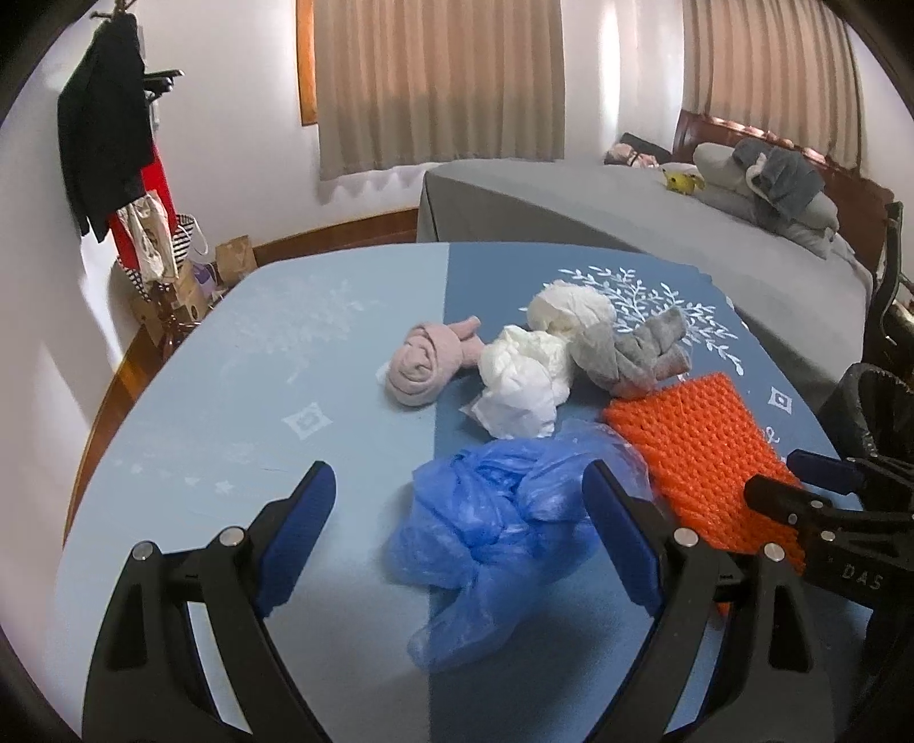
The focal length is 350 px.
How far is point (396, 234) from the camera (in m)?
2.029
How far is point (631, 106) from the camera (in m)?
2.092
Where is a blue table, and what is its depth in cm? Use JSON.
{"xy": [240, 366], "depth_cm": 24.3}
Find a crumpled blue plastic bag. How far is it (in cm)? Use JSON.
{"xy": [486, 526], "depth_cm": 11.1}
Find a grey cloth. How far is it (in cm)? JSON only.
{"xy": [634, 355], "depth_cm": 17.7}
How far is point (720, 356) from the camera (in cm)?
23.6
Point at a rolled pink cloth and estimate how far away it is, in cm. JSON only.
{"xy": [426, 360], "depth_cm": 18.8}
